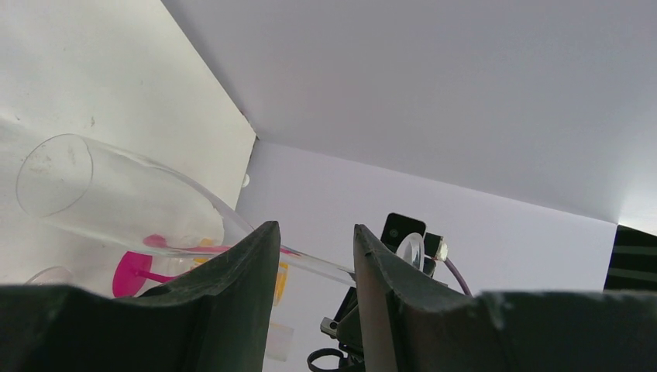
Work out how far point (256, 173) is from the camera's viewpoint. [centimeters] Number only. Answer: 87.7
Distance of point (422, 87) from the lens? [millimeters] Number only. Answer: 439
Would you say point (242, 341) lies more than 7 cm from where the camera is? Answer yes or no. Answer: yes
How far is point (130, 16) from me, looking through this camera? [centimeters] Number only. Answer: 32.8
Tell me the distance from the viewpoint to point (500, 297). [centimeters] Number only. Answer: 3.3
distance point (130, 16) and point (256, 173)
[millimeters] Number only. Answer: 565
